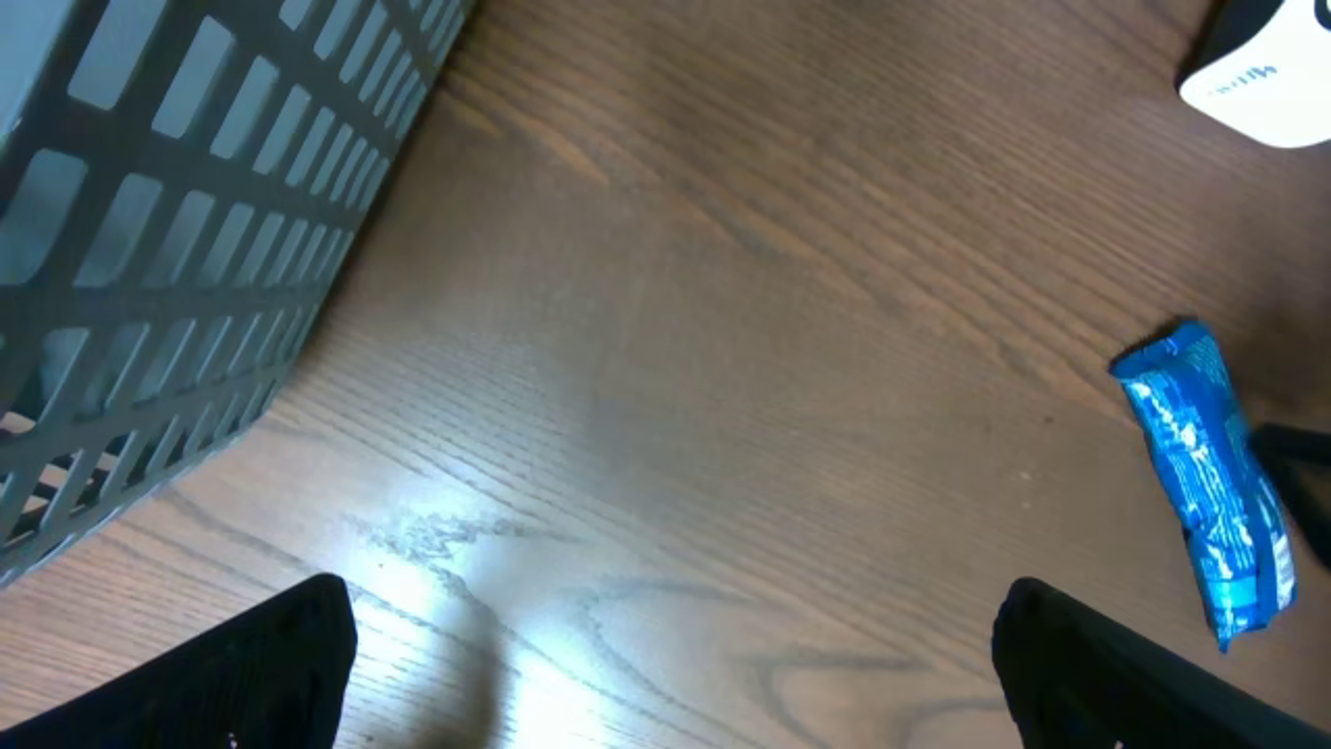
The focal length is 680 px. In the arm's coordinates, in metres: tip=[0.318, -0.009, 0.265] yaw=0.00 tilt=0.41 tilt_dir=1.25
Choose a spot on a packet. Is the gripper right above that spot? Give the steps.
Packet: at (1211, 483)
Going straight down, the gripper lands at: (599, 404)
Error right in the picture ≈ 0.355 m
Error up in the picture ≈ -0.047 m
Picture right, in the arm's axes = (cos(yaw), sin(yaw)) = (cos(0.00), sin(0.00)) = (1.000, 0.000)
Picture up, in the arm's axes = (-sin(yaw), cos(yaw)) = (0.000, 1.000)
Move = error right × picture right + error up × picture up = 0.355 × (1.000, 0.000) + (-0.047) × (0.000, 1.000) = (0.355, -0.047) m
Goal = tip + move = (0.318, -0.009) + (0.355, -0.047) = (0.673, -0.056) m
Length of the move = √(0.355² + (-0.047)²) = 0.358 m
Lined up (within 0.02 m)? 0.358 ≥ 0.02, so no
